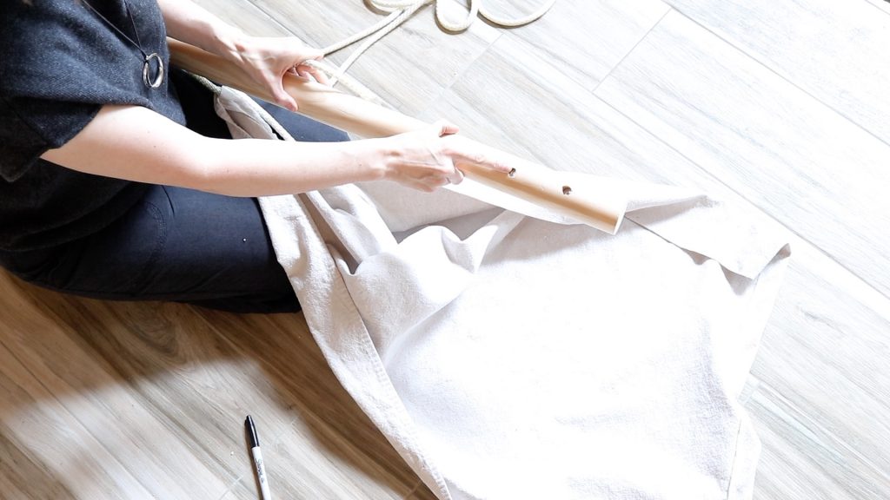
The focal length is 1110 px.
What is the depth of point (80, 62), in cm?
113.0
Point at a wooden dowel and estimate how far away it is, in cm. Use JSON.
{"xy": [395, 123], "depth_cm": 140.7}
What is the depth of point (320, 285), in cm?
150.2
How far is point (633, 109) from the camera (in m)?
1.734
